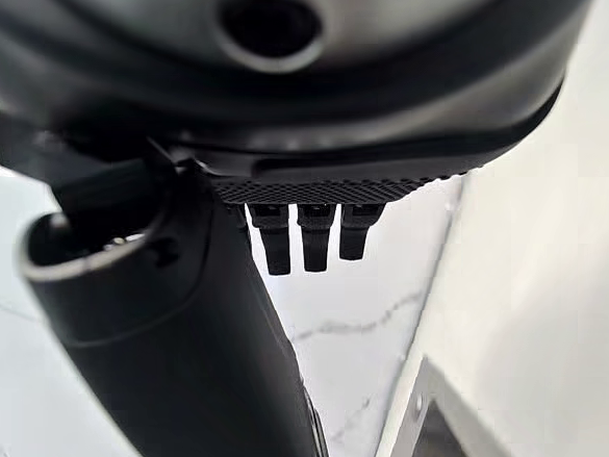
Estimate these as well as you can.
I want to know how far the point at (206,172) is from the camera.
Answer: 63 mm.
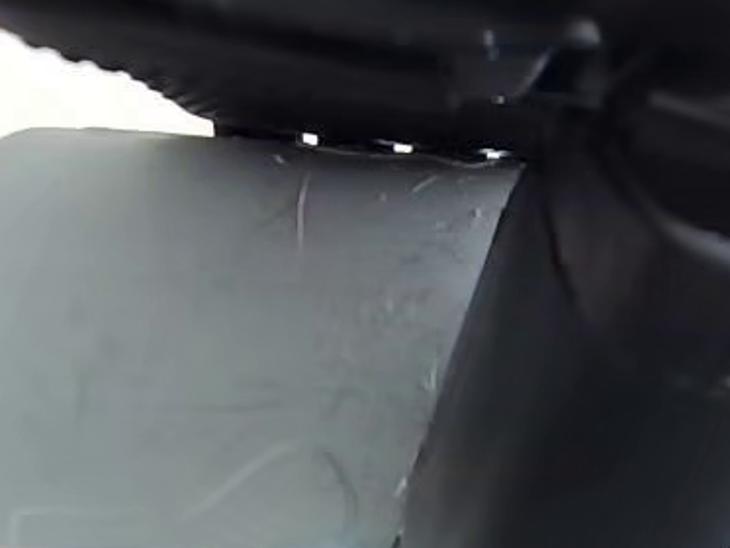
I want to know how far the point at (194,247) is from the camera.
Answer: 78 mm.
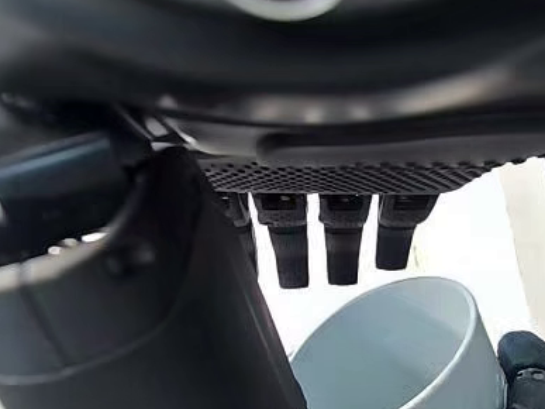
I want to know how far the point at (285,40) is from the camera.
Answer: 49 mm.
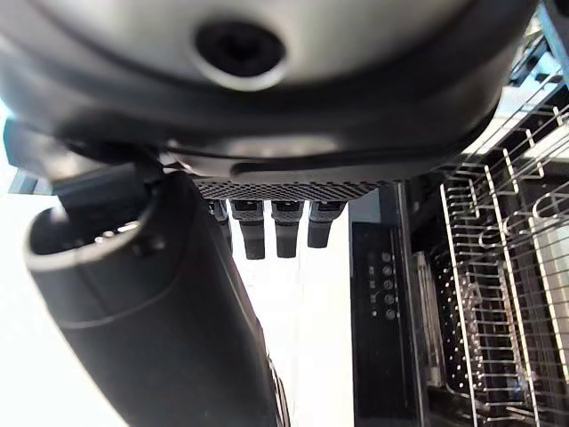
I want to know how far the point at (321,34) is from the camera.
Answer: 38 mm.
